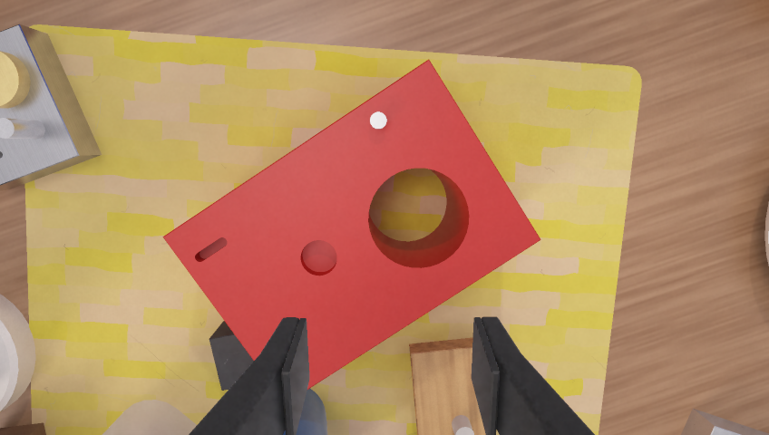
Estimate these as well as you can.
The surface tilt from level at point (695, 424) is 90 degrees.
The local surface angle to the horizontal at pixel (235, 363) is 0 degrees.
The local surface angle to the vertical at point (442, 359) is 90 degrees.
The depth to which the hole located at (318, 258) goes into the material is 0.8 cm.
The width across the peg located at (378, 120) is 0.8 cm.
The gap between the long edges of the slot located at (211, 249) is 0.5 cm.
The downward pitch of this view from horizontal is 82 degrees.
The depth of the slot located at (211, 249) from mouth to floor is 0.7 cm.
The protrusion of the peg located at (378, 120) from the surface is 0.6 cm.
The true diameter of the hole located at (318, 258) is 1.8 cm.
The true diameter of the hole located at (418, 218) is 4.9 cm.
